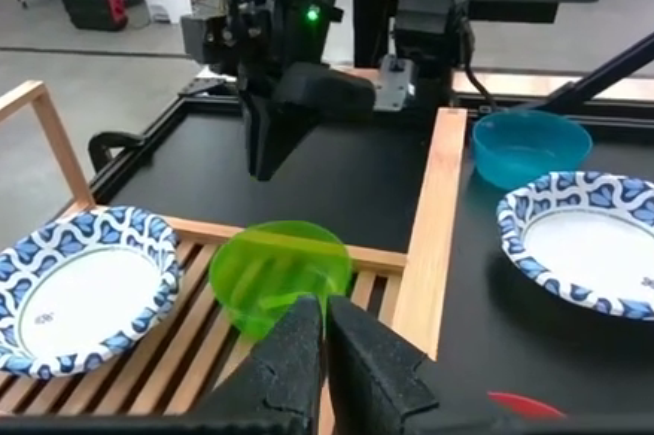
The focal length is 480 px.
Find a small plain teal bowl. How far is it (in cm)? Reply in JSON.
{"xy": [531, 143], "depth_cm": 57.6}
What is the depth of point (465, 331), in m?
0.402
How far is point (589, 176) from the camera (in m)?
0.477
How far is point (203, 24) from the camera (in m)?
0.332
